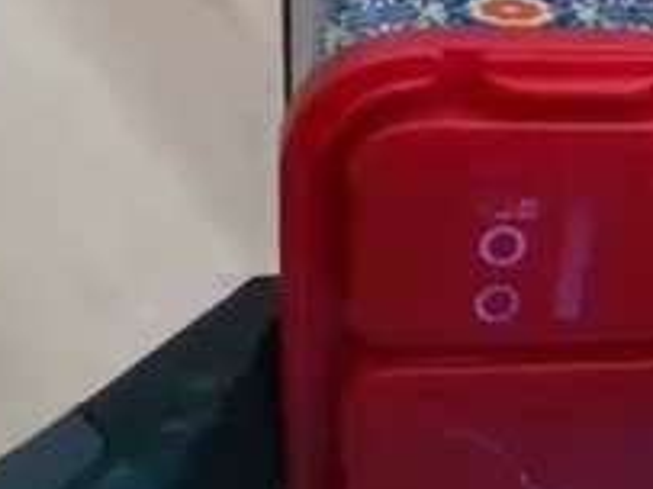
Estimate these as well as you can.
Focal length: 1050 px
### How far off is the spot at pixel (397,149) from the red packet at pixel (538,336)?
Roughly 0.022 m in a straight line.

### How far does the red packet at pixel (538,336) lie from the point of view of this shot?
About 0.088 m from the camera.

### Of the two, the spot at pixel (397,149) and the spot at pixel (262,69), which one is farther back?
The more distant is the spot at pixel (262,69).

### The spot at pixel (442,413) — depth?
Close to 0.091 m.

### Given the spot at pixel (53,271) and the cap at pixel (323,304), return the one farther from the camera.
The spot at pixel (53,271).

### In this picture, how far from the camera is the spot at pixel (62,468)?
Looks like 0.069 m.

